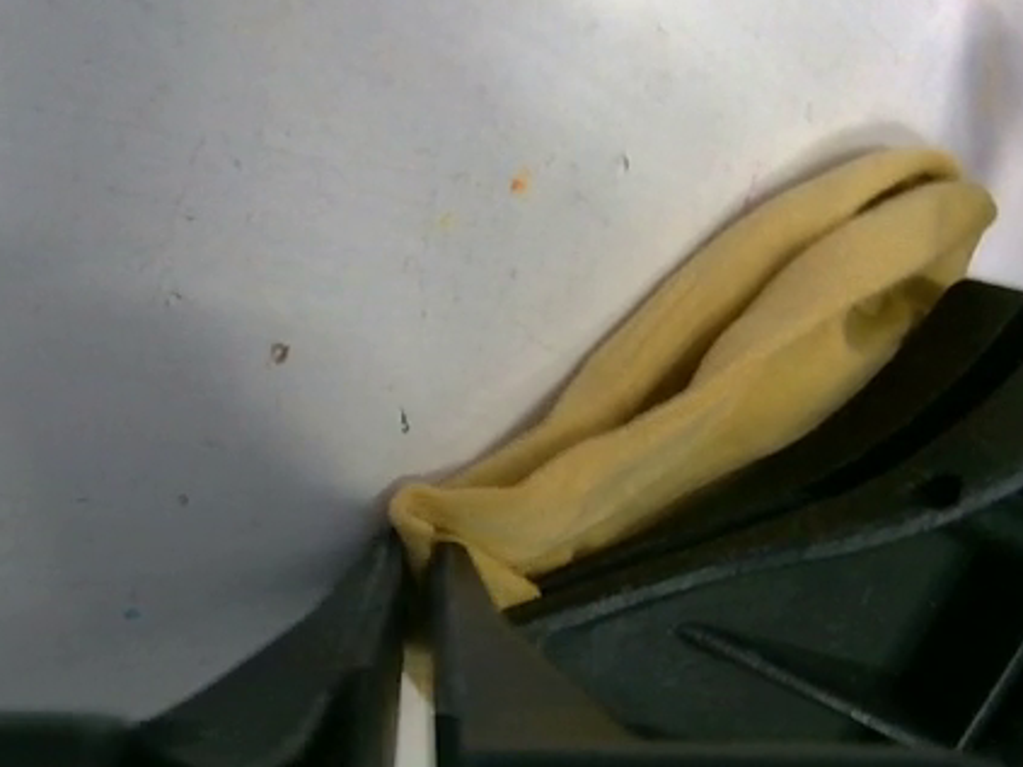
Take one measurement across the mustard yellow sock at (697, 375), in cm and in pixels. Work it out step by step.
True size: about 3.6 cm
Edge pixels: (642, 306), (762, 455)
Apparent size = sqrt((762 - 642)^2 + (455 - 306)^2) = 191 px
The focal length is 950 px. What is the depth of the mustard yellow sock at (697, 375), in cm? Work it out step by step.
Depth = focal length * true size / apparent size = 950 * 3.6 / 191 = 17.9 cm
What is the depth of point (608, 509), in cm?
15.9
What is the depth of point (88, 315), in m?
0.106
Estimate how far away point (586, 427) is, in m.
0.159
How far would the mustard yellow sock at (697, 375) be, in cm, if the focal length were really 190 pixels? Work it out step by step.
Depth = focal length * true size / apparent size = 190 * 3.6 / 191 = 3.6 cm
